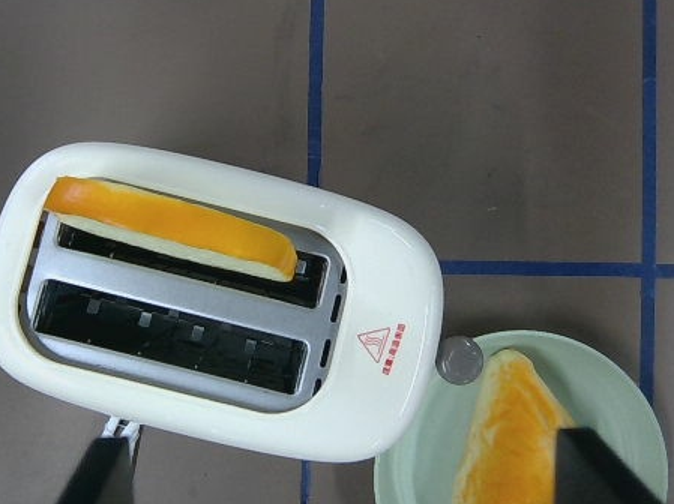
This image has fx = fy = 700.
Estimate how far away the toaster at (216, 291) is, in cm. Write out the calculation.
Real span ≈ 12.8 cm
Endpoints: (181, 432), (247, 170)
Span in the image = √((247 − 181)² + (432 − 170)²) = 270 px
Distance from the camera = focal length × real span ÷ span in the image = 700 × 12.8 ÷ 270 = 33.2 cm
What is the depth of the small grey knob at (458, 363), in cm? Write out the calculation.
Real span ≈ 2.3 cm
Endpoints: (455, 382), (464, 337)
Span in the image = √((464 − 455)² + (382 − 337)²) = 46 px
Distance from the camera = focal length × real span ÷ span in the image = 700 × 2.3 ÷ 46 = 35.0 cm
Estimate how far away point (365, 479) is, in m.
0.493
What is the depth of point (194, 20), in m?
0.500
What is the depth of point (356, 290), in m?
0.331
